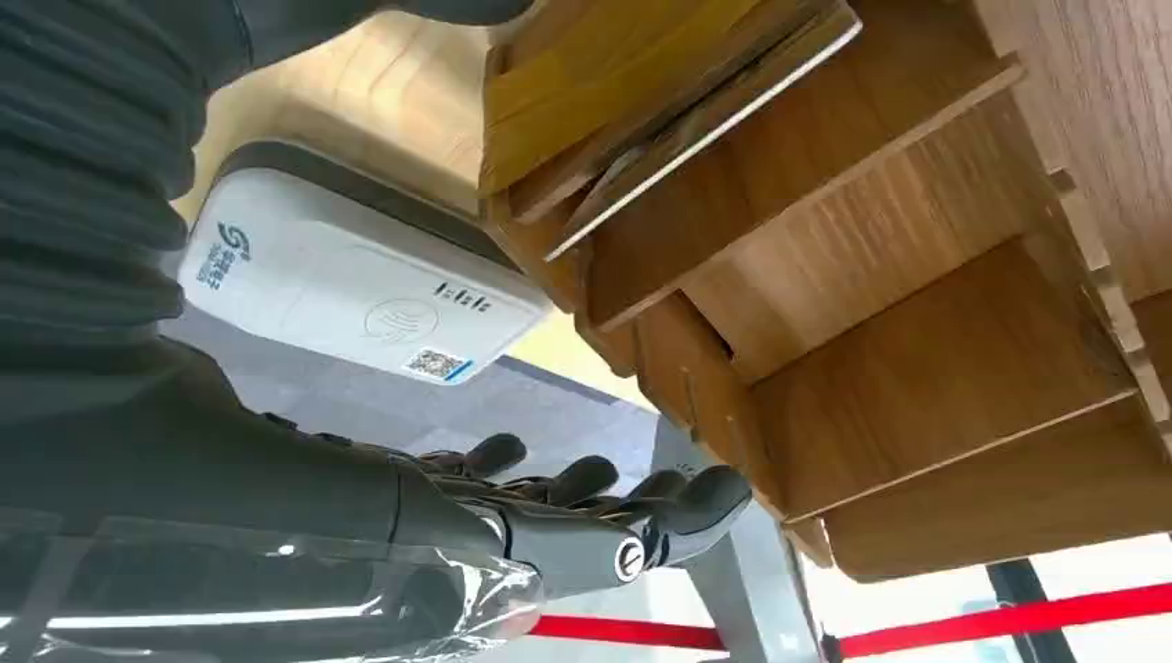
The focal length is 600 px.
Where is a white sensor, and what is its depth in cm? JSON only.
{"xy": [361, 293], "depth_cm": 22.0}
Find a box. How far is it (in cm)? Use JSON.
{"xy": [885, 276], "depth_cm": 18.1}
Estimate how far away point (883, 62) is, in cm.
11.5
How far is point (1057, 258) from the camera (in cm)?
15.0
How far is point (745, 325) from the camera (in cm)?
20.2
